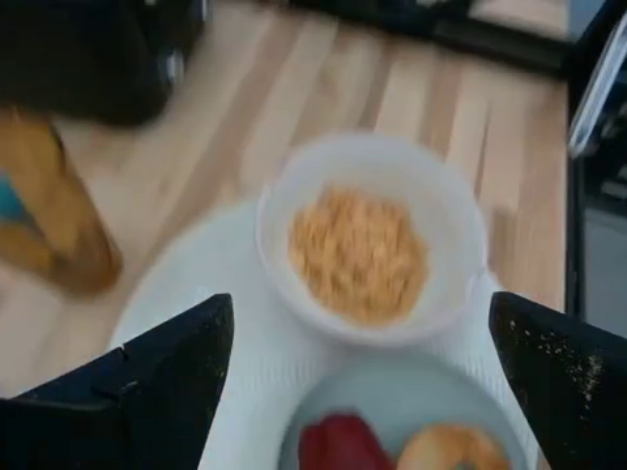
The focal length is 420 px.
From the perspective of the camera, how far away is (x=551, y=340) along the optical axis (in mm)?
80

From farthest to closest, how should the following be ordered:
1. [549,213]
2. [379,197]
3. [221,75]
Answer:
1. [221,75]
2. [549,213]
3. [379,197]

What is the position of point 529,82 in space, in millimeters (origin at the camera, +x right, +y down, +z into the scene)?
(300, -211, 577)

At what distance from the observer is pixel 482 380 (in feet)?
1.171

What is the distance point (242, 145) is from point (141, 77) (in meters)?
0.122

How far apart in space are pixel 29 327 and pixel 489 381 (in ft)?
1.323

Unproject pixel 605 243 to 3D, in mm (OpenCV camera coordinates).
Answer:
(1000, 29, 1410)

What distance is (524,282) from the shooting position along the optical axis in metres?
0.426

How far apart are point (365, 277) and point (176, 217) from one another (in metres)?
0.203

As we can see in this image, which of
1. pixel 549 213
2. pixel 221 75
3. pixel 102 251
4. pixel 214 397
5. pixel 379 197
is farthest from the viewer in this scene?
pixel 221 75

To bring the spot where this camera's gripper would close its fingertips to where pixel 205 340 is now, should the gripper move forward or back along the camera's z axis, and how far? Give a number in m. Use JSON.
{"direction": "back", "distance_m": 0.023}

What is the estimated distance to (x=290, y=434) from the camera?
327mm

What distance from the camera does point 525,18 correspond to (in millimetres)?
614

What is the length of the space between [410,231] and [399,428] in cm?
17.4

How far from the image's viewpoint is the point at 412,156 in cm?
37.9

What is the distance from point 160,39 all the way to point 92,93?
91 millimetres

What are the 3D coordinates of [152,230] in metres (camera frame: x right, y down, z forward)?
(-0.161, -0.004, 0.425)

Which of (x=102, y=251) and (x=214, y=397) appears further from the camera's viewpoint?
(x=102, y=251)

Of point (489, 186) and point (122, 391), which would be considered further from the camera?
point (489, 186)

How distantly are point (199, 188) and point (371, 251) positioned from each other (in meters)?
0.201

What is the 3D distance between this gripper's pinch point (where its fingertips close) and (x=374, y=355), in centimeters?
27.0

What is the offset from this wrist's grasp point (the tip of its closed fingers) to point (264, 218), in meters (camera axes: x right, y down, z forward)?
(-0.051, -0.033, 0.223)

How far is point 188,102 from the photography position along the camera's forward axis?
510 mm

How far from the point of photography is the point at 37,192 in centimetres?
28.0

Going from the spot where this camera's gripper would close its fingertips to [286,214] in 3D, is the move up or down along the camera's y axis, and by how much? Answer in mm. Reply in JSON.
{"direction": "up", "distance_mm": 38}

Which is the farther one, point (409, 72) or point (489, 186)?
point (409, 72)

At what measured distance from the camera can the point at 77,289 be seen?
375 mm
